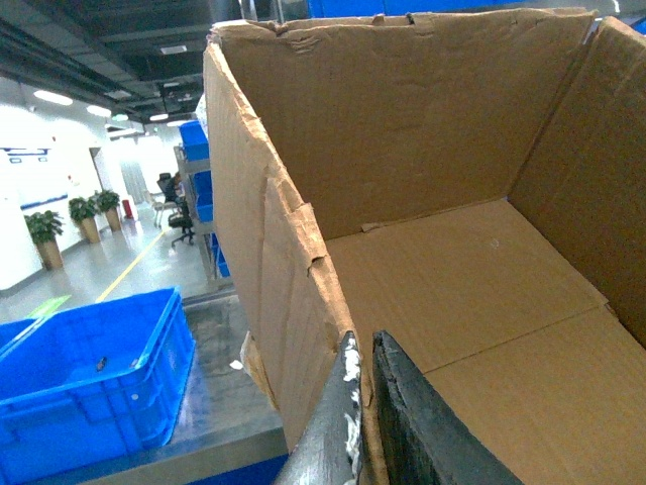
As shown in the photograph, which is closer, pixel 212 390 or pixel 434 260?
pixel 434 260

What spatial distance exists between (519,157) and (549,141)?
2.9cm

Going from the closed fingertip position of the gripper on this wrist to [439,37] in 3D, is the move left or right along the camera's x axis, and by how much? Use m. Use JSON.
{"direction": "right", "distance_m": 0.063}

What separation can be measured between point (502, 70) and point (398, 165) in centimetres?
10.7

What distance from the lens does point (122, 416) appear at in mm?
632

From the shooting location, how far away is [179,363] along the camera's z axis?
2.688 ft

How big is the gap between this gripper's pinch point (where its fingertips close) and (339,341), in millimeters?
8

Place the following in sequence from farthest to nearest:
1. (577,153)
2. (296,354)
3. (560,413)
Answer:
(577,153), (560,413), (296,354)

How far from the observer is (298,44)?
0.811 feet

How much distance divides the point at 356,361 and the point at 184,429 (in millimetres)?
735

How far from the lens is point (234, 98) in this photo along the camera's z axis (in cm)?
17.9

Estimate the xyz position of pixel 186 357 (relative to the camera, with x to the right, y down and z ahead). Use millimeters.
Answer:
(-317, 227, 869)

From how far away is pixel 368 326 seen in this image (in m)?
0.326

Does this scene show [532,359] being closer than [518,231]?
Yes

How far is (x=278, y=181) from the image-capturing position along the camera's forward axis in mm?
135

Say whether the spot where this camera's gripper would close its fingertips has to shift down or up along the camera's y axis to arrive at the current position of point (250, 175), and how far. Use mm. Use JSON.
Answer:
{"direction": "up", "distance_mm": 54}

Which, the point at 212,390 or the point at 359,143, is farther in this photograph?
the point at 212,390

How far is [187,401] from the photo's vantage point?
78.0 centimetres

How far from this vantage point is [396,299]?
34.7 centimetres

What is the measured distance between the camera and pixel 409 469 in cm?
7.5

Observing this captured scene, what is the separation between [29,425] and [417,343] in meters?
0.637

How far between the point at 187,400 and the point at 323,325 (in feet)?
2.571

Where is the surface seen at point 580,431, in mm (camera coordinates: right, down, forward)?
(169, 124, 277)

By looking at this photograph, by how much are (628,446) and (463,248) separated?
0.194 m

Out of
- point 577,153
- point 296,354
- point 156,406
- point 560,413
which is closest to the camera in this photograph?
point 296,354

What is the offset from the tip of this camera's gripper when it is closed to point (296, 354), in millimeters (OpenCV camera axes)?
(-22, 13, 40)

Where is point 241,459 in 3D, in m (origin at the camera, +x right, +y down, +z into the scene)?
(-0.152, 0.343, 0.666)
